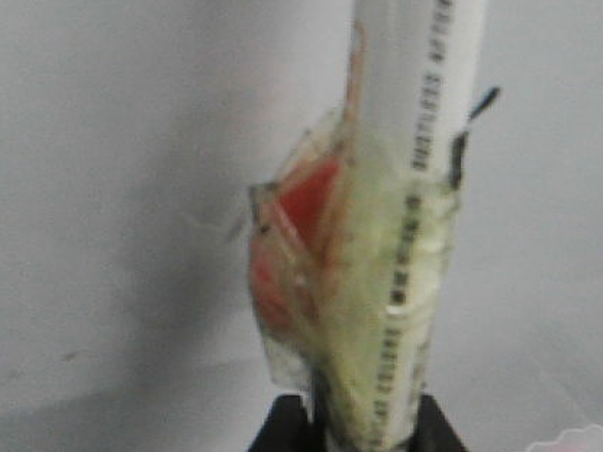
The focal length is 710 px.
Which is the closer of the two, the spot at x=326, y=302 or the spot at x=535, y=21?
spot at x=326, y=302

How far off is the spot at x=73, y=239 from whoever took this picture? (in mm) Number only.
110

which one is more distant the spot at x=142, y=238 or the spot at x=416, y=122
spot at x=142, y=238

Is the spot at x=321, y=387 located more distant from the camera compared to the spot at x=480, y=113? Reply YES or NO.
NO

